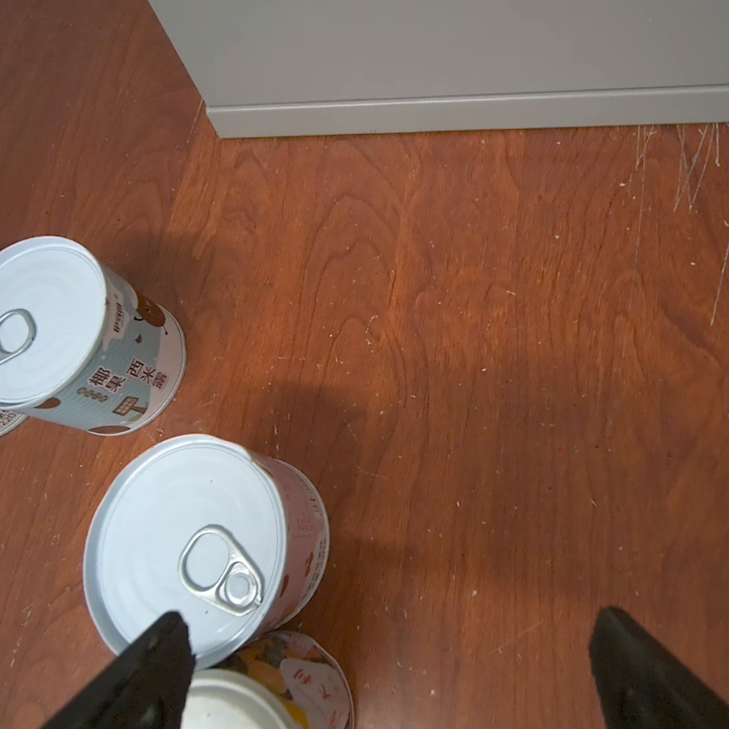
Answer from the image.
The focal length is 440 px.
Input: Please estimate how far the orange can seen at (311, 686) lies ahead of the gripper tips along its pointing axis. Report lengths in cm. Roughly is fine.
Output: Approx. 3 centimeters.
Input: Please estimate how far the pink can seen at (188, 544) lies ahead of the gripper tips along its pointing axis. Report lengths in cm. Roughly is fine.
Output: Approx. 5 centimeters.
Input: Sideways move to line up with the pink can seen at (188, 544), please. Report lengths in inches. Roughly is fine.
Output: That's 3 inches to the left.
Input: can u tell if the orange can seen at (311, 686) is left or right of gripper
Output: left
